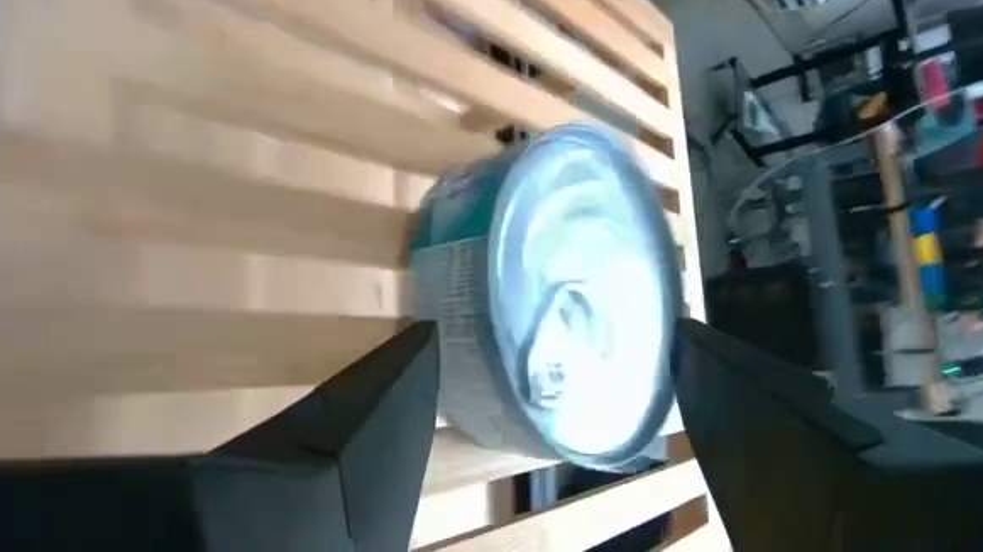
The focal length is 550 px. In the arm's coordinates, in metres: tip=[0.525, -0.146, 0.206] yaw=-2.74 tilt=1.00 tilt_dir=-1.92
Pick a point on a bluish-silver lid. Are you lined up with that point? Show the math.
Bluish-silver lid: at (555, 319)
Going straight down, the gripper lands at: (528, 346)
Gap right in the image ≈ 0.008 m
Gap up in the image ≈ 0.006 m
Image right, in the arm's axes = (cos(yaw), sin(yaw)) = (cos(-2.74), sin(-2.74)) = (-0.920, -0.391)
Image up, in the arm's axes = (-sin(yaw), cos(yaw)) = (0.391, -0.920)
Move = gap right × image right + gap up × image up = 0.008 × (-0.920, -0.391) + 0.006 × (0.391, -0.920) = (-0.005, -0.009) m
Goal = tip + move = (0.525, -0.146) + (-0.005, -0.009) = (0.520, -0.155) m
Distance to move = √((-0.005)² + (-0.009)²) = 0.010 m
Lined up (within 0.02 m)? 0.010 < 0.02, so yes
